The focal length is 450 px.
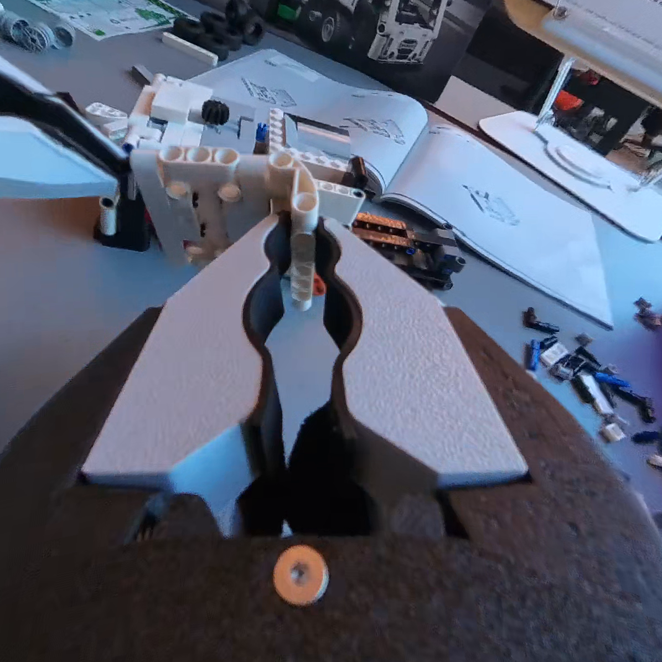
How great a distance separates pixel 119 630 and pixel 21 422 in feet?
0.461

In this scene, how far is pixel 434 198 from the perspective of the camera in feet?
1.104

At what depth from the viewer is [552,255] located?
367mm

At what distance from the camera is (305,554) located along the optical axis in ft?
0.185

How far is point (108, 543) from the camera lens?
0.059 metres

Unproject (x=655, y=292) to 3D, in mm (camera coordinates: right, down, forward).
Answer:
(276, -38, 395)

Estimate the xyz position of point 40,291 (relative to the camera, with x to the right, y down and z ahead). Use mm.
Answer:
(-128, -19, 189)

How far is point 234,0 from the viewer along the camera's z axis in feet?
1.395

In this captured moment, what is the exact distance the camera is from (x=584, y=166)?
1.655ft

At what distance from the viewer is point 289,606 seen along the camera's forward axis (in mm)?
52

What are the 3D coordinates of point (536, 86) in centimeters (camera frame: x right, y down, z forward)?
(59.0, -71.2, 122.0)

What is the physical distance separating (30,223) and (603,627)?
0.818 feet

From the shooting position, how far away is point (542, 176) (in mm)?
476

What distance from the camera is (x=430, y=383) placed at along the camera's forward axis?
8.1 cm
